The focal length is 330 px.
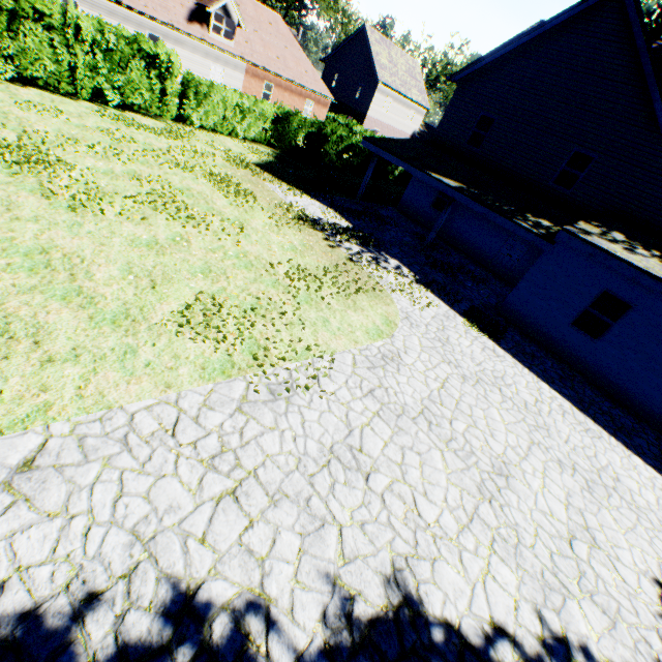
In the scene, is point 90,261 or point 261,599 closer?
point 261,599

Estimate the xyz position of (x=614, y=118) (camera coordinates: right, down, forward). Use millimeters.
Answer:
(11400, -8534, 13289)

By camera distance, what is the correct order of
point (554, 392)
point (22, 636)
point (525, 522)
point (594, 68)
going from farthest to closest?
point (594, 68) > point (554, 392) > point (525, 522) > point (22, 636)

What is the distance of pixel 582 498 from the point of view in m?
6.25

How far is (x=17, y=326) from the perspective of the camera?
15.2 ft

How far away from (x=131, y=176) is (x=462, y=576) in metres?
12.3

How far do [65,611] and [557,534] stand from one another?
6.47 meters

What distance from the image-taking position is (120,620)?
2842 millimetres

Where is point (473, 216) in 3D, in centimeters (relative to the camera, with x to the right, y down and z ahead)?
(766, -616, 1783)

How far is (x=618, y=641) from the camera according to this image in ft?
14.2

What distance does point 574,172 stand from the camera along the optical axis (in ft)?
47.5

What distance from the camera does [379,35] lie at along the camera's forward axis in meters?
39.3

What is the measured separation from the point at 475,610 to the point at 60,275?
7.90m

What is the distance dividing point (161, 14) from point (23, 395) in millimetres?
32556

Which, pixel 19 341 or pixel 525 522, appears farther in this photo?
pixel 525 522

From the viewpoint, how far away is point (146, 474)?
379 centimetres

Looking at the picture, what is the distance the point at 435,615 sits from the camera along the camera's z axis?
377 cm

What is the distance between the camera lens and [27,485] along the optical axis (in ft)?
10.9

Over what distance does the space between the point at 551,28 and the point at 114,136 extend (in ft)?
61.0

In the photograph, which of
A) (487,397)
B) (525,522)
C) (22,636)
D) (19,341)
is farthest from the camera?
(487,397)

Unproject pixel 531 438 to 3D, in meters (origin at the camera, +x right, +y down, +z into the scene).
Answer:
(4.31, 2.31, 7.13)

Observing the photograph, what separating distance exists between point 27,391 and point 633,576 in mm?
9141

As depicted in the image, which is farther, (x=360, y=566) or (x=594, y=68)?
(x=594, y=68)
